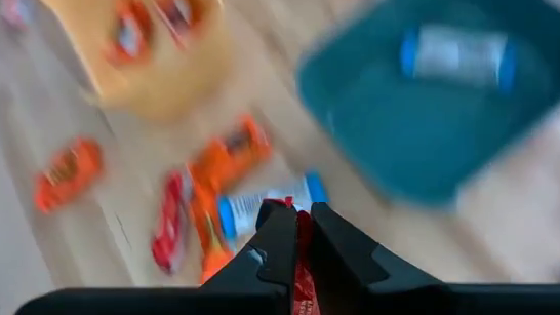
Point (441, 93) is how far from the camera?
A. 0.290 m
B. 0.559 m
A.

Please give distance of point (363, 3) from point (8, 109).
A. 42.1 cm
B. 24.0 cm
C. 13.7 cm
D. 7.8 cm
A.

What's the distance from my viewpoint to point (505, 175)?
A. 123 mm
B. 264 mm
B.

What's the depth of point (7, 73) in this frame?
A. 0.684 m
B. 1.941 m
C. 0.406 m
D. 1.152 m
C.

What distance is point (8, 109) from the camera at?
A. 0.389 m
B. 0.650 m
A.

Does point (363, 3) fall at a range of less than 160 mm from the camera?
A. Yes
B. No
B.

